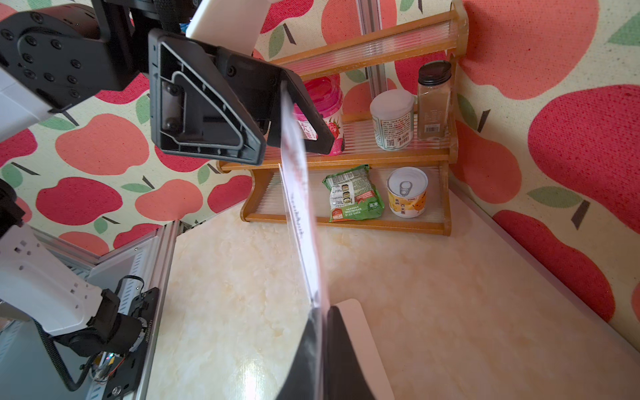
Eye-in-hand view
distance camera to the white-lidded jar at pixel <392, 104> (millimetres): 358
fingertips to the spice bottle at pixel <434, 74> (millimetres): 340
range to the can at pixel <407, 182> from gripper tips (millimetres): 388
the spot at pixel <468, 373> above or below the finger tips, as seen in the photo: below
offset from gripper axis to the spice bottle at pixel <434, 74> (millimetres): right 155, up 87
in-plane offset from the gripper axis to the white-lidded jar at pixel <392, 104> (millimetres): right 109, up 46
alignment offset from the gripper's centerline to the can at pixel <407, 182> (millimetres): right 165, down 90
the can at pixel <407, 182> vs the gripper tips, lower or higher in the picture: higher
